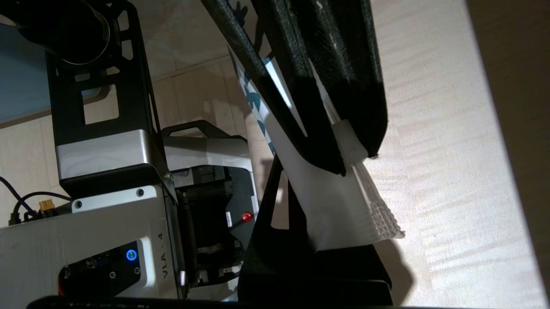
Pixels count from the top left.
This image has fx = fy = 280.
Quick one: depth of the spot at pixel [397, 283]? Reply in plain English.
Somewhere near 218 mm.
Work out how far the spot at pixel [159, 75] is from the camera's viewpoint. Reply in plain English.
1099 mm, roughly.
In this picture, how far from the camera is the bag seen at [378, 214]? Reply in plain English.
That's 75 mm.
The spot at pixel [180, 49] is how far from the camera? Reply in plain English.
Roughly 1094 mm.
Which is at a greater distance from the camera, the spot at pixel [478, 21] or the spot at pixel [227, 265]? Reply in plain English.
The spot at pixel [227, 265] is more distant.
